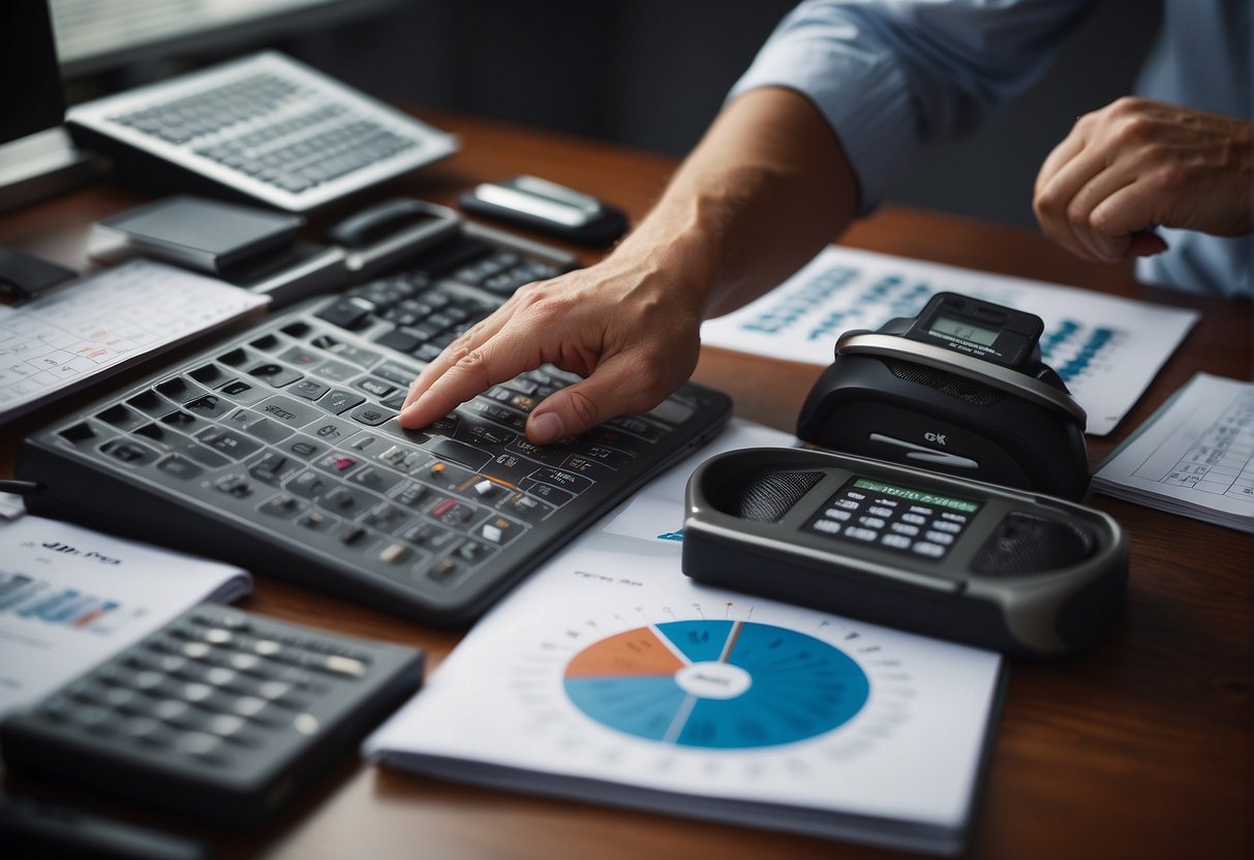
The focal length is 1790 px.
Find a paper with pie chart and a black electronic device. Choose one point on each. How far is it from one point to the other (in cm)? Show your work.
Paper with pie chart: pixel (702, 696), depth ≈ 70.5 cm
Black electronic device: pixel (346, 457), depth ≈ 81.0 cm
Gap in the image plane ≈ 18.2 cm
Depth gap = 81.0 − 70.5 = 10.5 cm
Total distance = √(gap in the image plane² + depth gap²) = √(18.2² + 10.5²) = 21.0 cm
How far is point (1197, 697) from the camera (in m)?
0.735
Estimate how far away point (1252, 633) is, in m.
0.777
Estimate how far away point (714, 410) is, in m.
0.913
